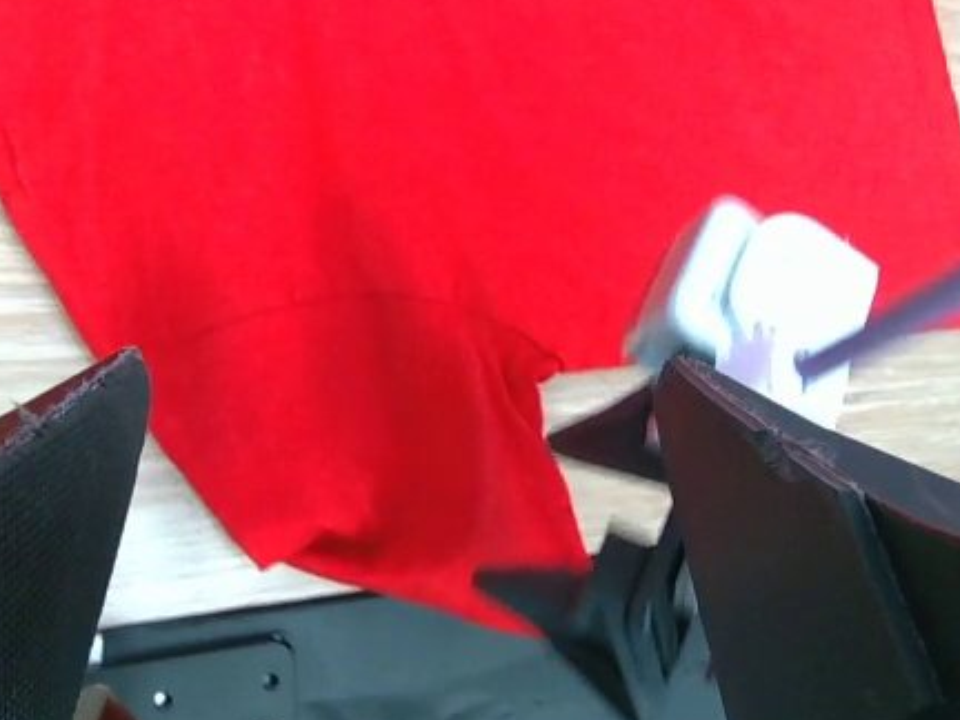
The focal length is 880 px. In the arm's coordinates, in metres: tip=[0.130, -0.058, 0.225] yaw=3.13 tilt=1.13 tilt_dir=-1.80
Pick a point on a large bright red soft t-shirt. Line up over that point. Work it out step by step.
Large bright red soft t-shirt: at (354, 47)
Where the gripper would land: (180, 419)
Offset right in the picture ≈ 0.067 m
Offset up in the picture ≈ 0.168 m
Picture right, in the arm's axes = (cos(yaw), sin(yaw)) = (cos(3.13), sin(3.13)) = (-1.000, 0.012)
Picture up, in the arm's axes = (-sin(yaw), cos(yaw)) = (-0.012, -1.000)
Move = offset right × picture right + offset up × picture up = 0.067 × (-1.000, 0.012) + 0.168 × (-0.012, -1.000) = (-0.069, -0.167) m
Goal = tip + move = (0.130, -0.058) + (-0.069, -0.167) = (0.061, -0.225) m
Distance to move = √((-0.069)² + (-0.167)²) = 0.181 m
Already lined up (within 0.02 m)? 0.181 ≥ 0.02, so no
